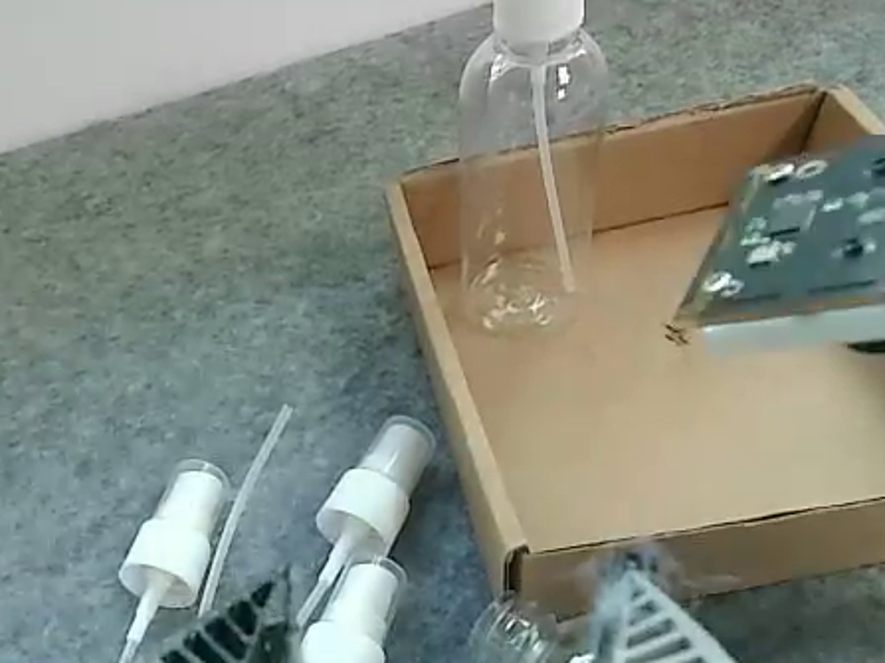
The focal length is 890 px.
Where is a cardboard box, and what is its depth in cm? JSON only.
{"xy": [773, 466], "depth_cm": 25.8}
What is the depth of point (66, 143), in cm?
41.6
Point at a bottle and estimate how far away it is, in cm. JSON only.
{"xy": [535, 82], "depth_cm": 23.8}
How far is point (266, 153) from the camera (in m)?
0.389
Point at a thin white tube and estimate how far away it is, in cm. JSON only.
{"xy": [284, 416], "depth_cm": 29.8}
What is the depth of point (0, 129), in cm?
42.0
